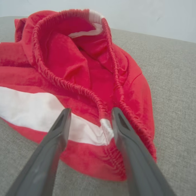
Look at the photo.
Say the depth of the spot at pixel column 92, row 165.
approx. 4.1 inches
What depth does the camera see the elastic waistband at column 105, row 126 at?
approx. 4.3 inches
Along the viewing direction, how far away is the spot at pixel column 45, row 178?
approx. 2.2 inches
